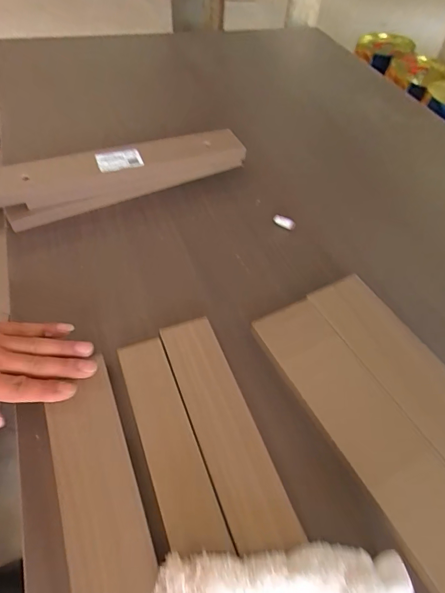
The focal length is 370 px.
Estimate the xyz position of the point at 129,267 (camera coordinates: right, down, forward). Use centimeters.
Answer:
(-12.2, -3.8, 48.5)

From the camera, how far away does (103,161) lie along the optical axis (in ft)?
1.69

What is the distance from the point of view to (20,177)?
47.7 cm

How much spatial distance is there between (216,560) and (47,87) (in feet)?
3.60

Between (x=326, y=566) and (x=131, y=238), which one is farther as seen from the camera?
(x=131, y=238)

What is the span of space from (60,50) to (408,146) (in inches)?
32.26

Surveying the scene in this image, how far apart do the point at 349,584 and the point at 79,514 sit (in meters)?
0.21

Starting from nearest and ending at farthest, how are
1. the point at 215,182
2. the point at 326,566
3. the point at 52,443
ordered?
the point at 326,566
the point at 52,443
the point at 215,182

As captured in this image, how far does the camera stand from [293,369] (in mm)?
384

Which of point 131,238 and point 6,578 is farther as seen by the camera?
point 6,578

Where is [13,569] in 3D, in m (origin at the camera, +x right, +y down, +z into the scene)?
(-0.426, 0.556, 0.754)

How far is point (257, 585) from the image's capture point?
0.25m

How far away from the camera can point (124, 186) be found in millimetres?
527

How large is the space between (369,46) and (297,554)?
220.9 centimetres

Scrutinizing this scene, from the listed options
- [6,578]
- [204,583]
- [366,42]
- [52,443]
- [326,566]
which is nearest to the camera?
[204,583]

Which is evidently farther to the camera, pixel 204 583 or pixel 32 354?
pixel 32 354

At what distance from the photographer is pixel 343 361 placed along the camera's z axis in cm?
39.7

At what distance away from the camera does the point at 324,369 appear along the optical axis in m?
0.39

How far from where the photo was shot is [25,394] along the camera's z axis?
1.069 ft

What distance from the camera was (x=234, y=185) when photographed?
2.026 feet

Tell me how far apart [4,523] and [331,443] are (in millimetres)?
897

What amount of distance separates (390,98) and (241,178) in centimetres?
40.5

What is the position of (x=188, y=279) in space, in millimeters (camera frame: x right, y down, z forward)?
(-45, -22, 484)
